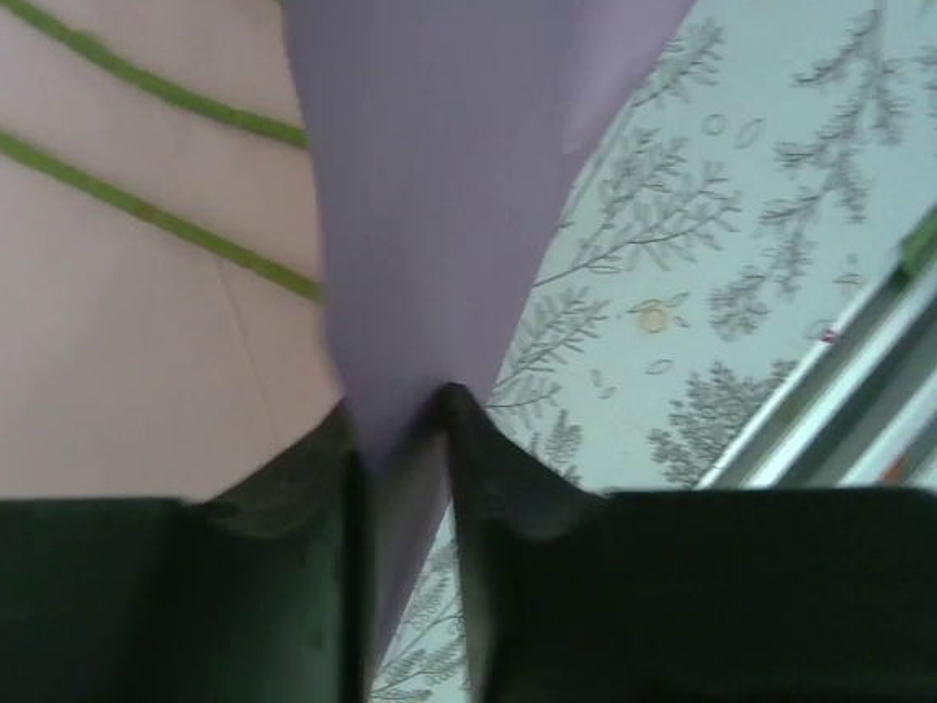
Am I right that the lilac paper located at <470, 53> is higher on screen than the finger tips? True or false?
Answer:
True.
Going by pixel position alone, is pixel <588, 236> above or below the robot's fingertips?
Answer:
Above.
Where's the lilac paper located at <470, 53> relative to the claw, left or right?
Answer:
Right.
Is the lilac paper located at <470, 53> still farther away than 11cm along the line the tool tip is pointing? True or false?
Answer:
False.
